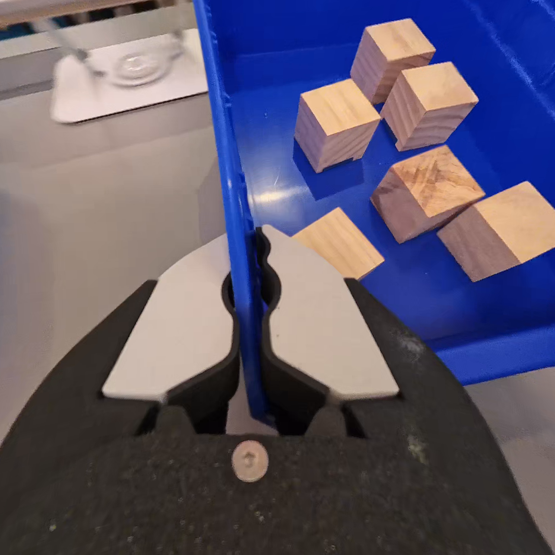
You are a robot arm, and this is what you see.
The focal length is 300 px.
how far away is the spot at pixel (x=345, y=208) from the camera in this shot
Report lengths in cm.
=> 21.1 cm
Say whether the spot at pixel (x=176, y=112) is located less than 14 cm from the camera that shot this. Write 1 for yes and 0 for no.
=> 0
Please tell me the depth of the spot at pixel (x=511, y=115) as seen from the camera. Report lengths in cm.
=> 20.5 cm
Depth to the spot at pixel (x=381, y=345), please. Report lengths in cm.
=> 7.7 cm
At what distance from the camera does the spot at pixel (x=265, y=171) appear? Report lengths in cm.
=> 21.4 cm
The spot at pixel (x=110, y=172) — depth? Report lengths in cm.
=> 29.9 cm
